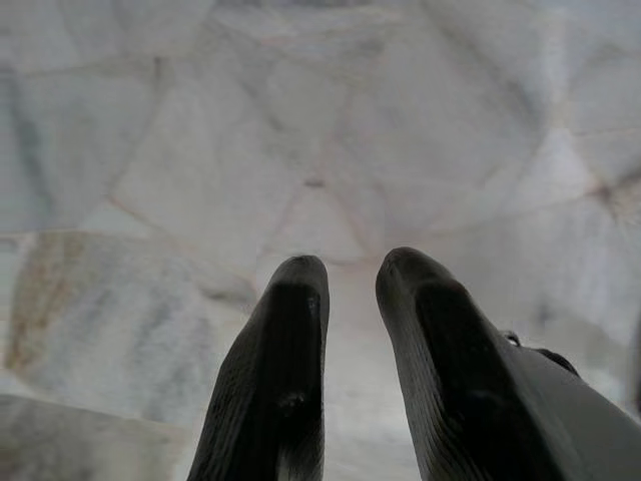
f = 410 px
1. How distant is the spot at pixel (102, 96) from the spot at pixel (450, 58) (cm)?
67.4 centimetres
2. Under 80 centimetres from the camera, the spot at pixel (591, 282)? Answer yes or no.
yes
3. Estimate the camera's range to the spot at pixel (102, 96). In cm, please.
81.8 centimetres
